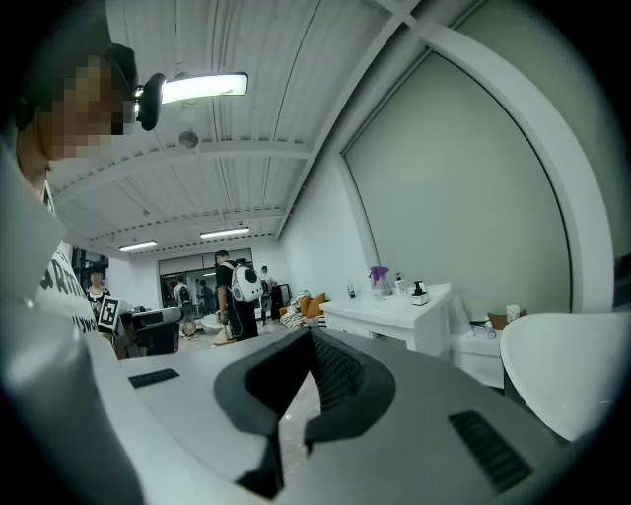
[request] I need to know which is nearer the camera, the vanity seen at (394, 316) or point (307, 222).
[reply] the vanity seen at (394, 316)
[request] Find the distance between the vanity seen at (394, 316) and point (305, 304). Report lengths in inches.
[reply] approximately 89.7 in
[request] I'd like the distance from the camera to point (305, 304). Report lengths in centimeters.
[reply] approximately 280.2 cm
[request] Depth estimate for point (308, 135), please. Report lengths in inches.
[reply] approximately 67.3 in
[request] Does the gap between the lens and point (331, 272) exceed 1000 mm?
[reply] yes
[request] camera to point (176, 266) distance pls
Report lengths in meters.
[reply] approximately 3.473 m
